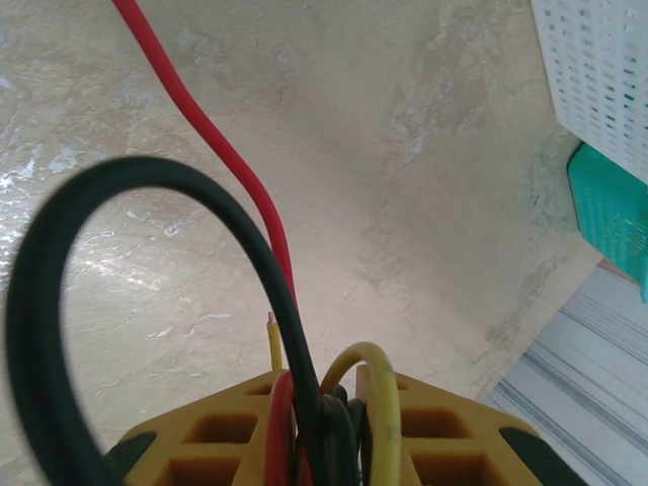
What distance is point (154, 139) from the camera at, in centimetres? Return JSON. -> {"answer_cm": 16.7}
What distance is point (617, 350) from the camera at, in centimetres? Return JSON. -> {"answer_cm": 66.6}
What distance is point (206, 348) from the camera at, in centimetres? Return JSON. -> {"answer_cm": 24.5}
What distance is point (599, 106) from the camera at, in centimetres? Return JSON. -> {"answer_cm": 26.2}
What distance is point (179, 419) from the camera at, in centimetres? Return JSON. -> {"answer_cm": 6.9}
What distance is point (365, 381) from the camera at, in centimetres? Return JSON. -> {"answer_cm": 7.8}
